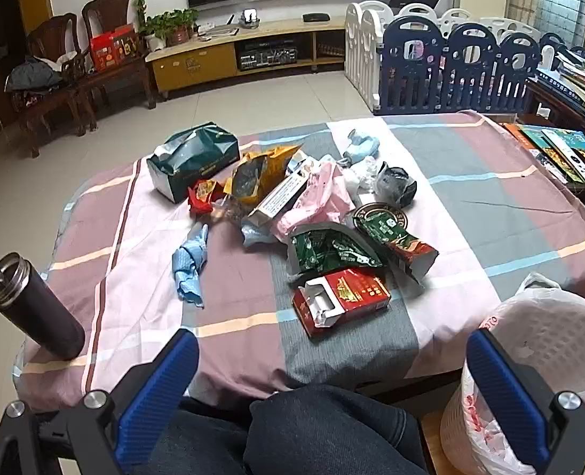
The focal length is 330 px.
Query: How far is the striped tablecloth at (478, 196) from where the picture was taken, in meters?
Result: Maybe 0.502 m.
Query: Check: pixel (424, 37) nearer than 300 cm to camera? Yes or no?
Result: yes
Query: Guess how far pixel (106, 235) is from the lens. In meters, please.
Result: 0.526 m, roughly.
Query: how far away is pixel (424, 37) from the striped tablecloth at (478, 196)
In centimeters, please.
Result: roughly 137.8 cm
